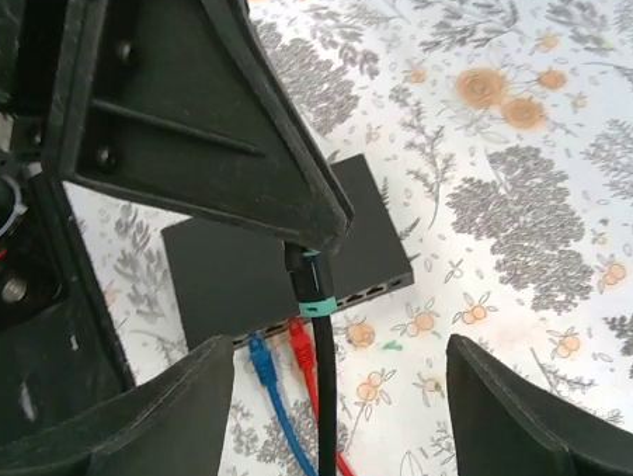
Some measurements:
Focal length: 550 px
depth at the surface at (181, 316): 37.5 centimetres
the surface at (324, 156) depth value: 44.0 centimetres
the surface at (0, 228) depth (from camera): 44.7 centimetres
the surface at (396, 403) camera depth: 34.7 centimetres
